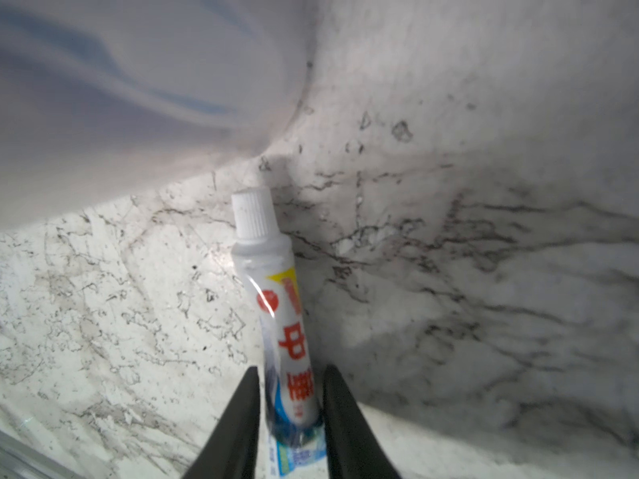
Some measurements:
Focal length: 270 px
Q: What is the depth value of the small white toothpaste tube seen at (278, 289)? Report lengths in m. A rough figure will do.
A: 0.07 m.
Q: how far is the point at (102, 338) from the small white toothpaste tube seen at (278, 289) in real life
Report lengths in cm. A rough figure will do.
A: 12 cm.
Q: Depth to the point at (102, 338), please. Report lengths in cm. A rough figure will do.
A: 13 cm.
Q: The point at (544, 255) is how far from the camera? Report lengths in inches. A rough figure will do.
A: 3 in.
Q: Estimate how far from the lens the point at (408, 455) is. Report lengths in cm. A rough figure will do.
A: 10 cm.
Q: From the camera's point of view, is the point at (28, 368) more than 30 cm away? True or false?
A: False.
